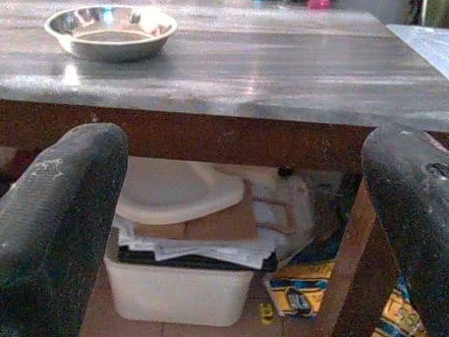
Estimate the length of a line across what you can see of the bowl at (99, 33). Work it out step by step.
Actual size ~ 12.2 cm
Edges: (50, 33), (172, 33)
Size in pixels = 172 - 50 = 122 px
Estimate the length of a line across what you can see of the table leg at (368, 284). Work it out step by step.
Actual size ~ 7.7 cm
Edges: (333, 273), (390, 292)
Size in pixels = sqrt((390 - 333)**2 + (292 - 273)**2) = 60 px
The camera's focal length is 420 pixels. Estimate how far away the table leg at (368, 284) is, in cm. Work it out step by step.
Depth = focal length * actual size / size in pixels = 420 * 7.7 / 60 = 53.9 cm
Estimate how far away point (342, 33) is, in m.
0.593
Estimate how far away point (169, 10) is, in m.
0.616
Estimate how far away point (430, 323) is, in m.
0.072
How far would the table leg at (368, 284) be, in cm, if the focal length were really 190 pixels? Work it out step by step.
Depth = focal length * actual size / size in pixels = 190 * 7.7 / 60 = 24.4 cm
